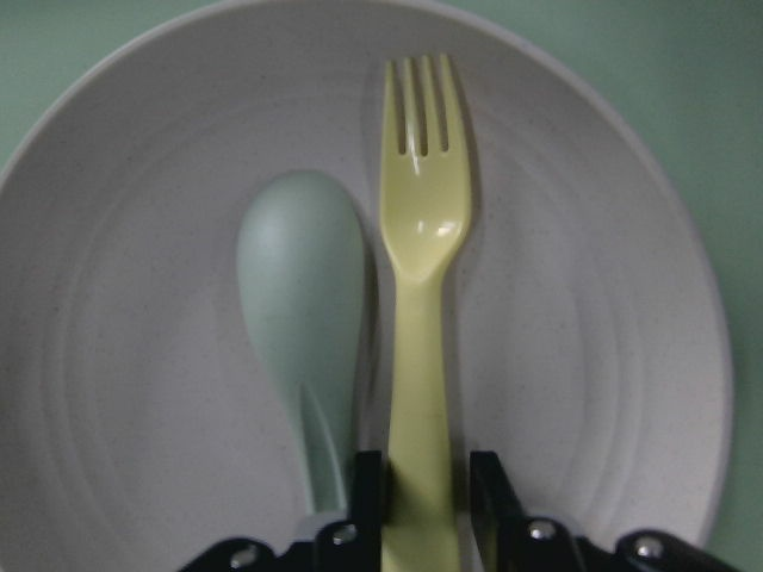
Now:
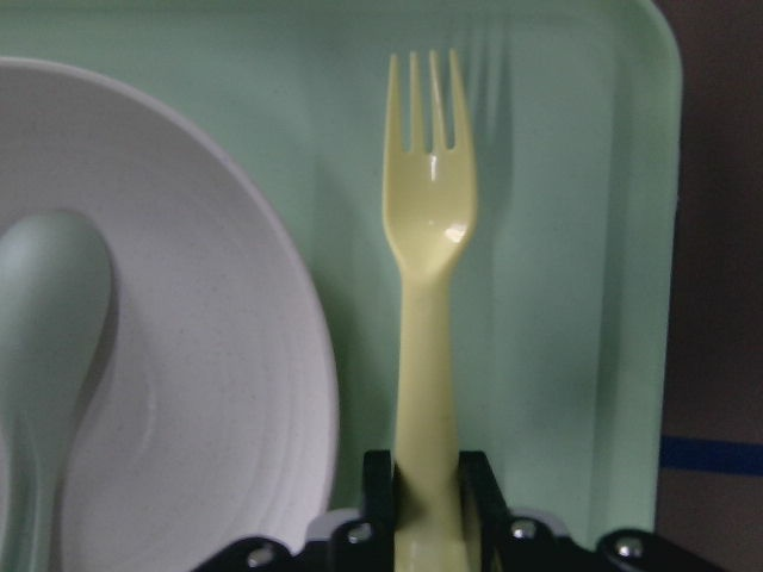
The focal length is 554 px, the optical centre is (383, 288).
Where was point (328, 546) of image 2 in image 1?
on the gripper
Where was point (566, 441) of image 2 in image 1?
out of view
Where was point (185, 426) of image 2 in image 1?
[493, 382]
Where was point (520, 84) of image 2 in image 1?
out of view
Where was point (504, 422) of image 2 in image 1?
out of view
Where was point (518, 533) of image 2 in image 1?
on the gripper
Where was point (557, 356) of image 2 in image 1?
out of view
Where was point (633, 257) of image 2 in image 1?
out of view
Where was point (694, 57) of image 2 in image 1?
out of view
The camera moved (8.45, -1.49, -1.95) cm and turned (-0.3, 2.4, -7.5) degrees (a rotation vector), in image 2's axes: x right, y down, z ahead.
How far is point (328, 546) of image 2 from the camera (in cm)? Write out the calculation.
In image 1: it moves with the camera, so can't triangulate
Depth by eye ≈ 11.1 cm
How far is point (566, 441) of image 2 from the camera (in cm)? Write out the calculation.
In image 1: out of view, so can't triangulate
Depth by eye ≈ 17.2 cm
